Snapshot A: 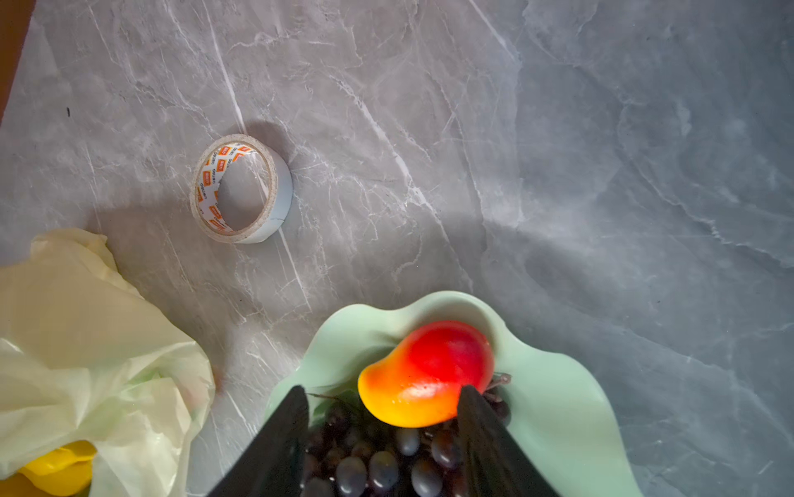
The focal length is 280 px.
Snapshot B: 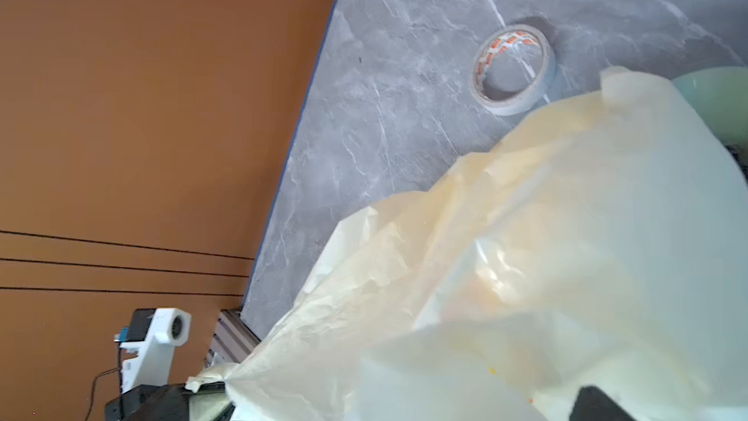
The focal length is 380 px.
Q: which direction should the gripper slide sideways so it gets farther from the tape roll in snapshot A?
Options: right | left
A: right
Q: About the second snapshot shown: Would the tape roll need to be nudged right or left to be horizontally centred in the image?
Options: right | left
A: left
